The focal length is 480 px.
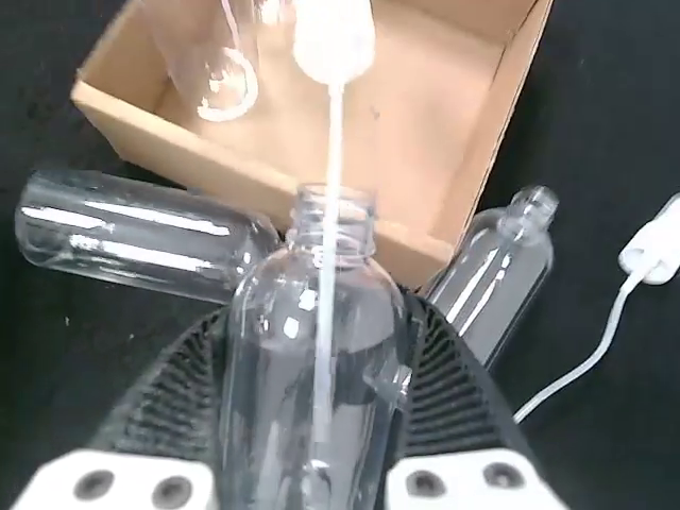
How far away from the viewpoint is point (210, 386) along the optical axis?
0.100m

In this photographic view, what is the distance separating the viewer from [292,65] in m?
0.247

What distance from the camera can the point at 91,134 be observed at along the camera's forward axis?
23.2 centimetres

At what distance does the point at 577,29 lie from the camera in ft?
0.873

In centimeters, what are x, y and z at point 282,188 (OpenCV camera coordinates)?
(-1.9, -2.3, 17.8)

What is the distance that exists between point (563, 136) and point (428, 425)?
207 millimetres

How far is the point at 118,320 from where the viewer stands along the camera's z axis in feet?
0.686

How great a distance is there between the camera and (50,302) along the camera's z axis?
0.689ft

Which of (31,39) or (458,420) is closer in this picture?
(458,420)

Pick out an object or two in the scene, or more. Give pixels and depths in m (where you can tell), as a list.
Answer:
- cardboard box (468,139): 0.241 m
- clear bottle (316,372)

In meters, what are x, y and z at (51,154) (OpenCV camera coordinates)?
(-0.133, -0.045, 0.228)

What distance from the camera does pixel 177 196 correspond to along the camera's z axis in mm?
204

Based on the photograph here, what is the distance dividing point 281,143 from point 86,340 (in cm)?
12.4

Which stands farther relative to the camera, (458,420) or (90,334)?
(90,334)

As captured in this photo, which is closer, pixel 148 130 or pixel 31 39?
pixel 148 130

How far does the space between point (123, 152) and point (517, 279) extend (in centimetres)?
17.7

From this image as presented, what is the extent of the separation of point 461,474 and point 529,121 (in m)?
0.215

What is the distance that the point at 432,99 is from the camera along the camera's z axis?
0.809 ft
